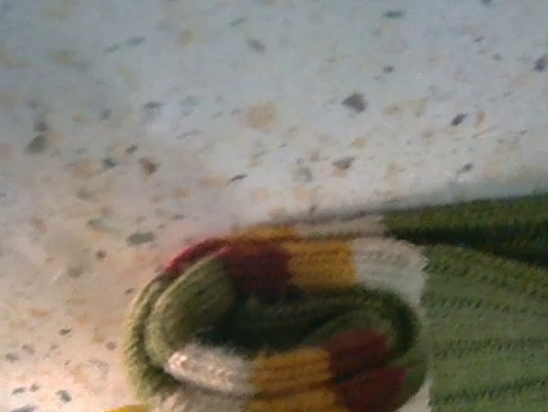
Along the viewing direction, how far away is point (x=41, y=232) in centimeters? Answer in a sentence. That's 8.1 centimeters.
For the log: distance between point (x=41, y=232) and point (x=52, y=287) in centimeters? Tell me briefly. Around 1.2 centimeters.
Could you estimate how far point (x=106, y=386) is from the camera in centimeters? Answer in a sentence. It's about 10.8 centimeters away.
Not the pixel distance, the real one: how far is point (x=489, y=264) from point (x=458, y=243) in centimeters? Tell me briefly. Estimated: 0.5 centimeters.
Give me the depth of point (x=112, y=60). Report lengths in centimeters. Tell me briefly. About 6.5 centimeters from the camera.
Tell me how far it is between point (x=385, y=226) and point (x=106, y=386). Report lengths in centimeters. Tell me briefly. approx 6.0 centimeters
